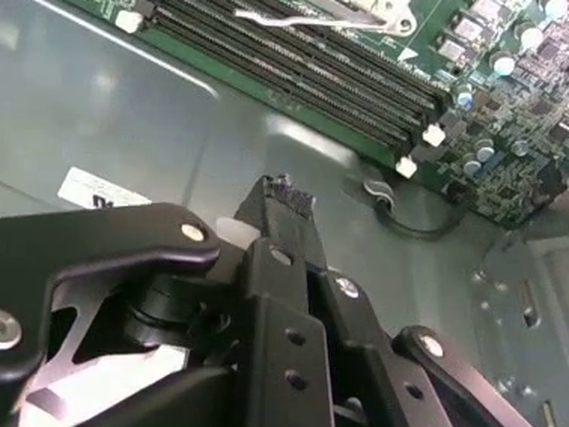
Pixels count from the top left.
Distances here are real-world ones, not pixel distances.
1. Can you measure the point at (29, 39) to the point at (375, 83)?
about 15.1 cm
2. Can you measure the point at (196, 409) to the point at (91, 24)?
about 23.2 cm
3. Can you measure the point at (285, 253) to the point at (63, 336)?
about 5.3 cm
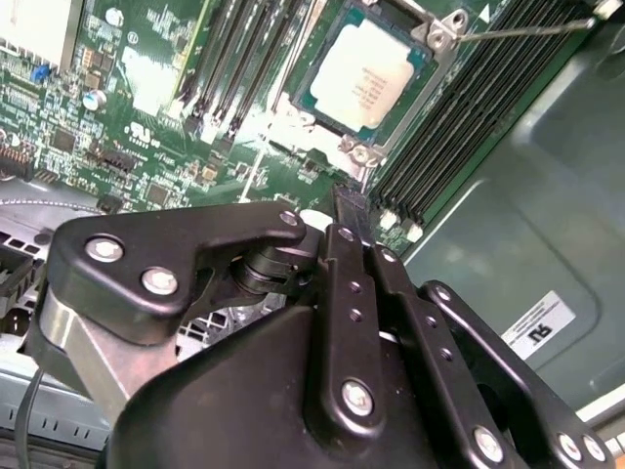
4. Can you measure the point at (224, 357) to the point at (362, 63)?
about 16.9 cm
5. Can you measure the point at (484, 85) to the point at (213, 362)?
about 20.5 cm
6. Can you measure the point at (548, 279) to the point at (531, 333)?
about 2.4 cm
